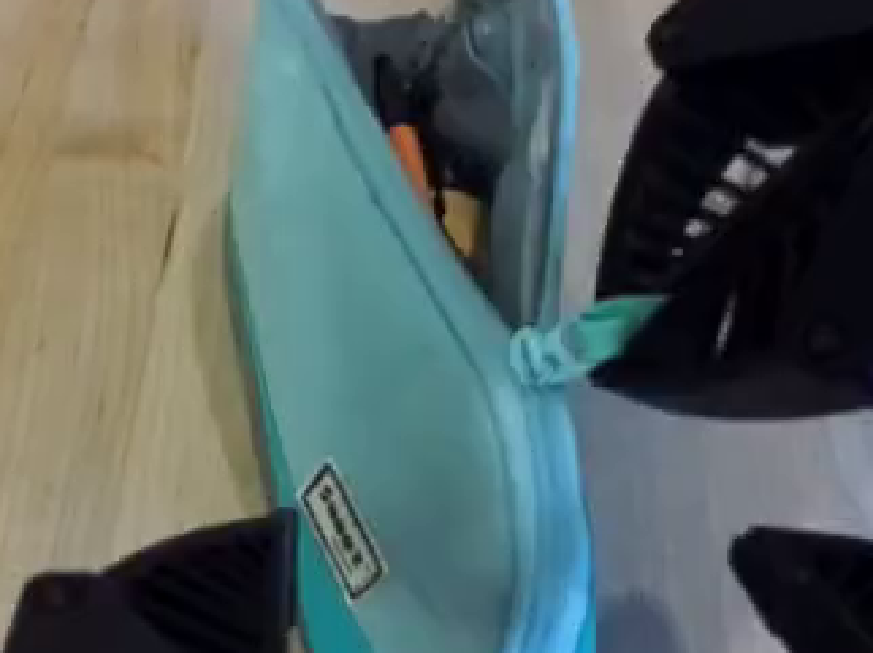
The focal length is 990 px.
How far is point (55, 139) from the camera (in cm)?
35.7
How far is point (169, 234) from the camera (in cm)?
34.1
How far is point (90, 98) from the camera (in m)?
0.37
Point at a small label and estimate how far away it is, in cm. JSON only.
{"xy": [329, 508], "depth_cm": 25.3}
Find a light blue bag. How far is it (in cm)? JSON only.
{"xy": [413, 356], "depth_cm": 22.5}
